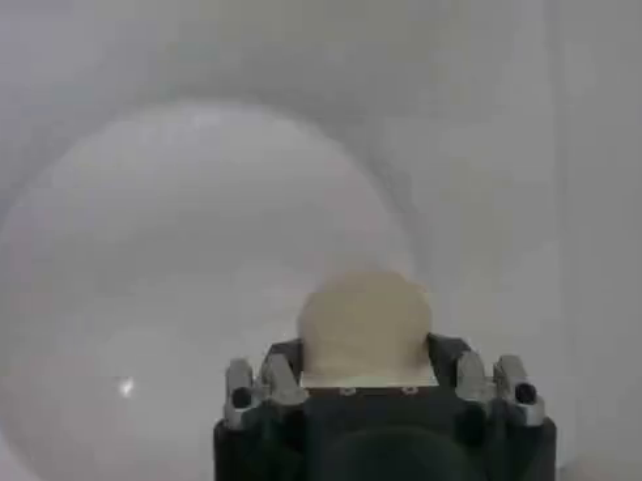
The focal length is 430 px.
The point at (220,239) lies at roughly 0.357 m from the camera.
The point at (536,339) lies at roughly 0.430 m from the camera.
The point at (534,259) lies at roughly 0.434 m from the camera.
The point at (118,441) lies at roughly 0.331 m from the camera.
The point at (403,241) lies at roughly 0.405 m from the camera.
